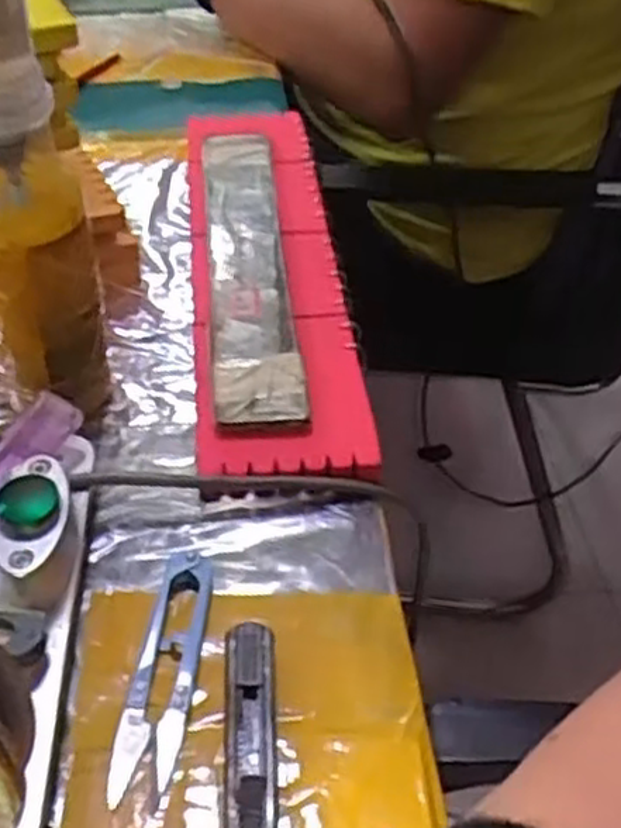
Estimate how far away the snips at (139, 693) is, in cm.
35.6
